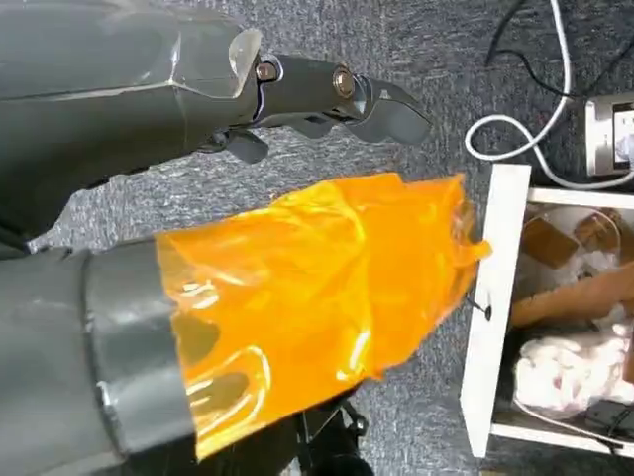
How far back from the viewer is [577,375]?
1.839 feet

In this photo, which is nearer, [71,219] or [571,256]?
[571,256]

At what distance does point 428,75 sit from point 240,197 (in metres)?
0.37

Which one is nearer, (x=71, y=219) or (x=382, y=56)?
(x=382, y=56)

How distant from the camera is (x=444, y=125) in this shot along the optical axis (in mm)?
661

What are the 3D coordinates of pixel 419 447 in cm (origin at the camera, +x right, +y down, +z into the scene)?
(18.6, 38.1, 76.2)

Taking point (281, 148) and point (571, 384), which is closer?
point (571, 384)

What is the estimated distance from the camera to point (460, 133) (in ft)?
2.15

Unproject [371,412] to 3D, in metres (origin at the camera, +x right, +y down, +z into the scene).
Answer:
(0.100, 0.319, 0.772)

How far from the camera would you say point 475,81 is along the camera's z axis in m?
0.64

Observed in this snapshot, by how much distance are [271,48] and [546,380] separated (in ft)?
2.15

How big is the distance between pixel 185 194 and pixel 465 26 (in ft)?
1.79

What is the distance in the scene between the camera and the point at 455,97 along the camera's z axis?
0.65 meters

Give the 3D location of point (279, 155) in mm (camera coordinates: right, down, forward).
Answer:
(-64, -142, 733)

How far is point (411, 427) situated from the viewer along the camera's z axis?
2.491 ft

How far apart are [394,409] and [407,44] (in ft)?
2.03

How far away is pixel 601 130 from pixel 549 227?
0.16 meters

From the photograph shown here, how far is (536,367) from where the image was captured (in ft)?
1.88

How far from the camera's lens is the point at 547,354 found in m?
0.57

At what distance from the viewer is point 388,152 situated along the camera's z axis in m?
0.69

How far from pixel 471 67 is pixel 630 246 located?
13.86 inches
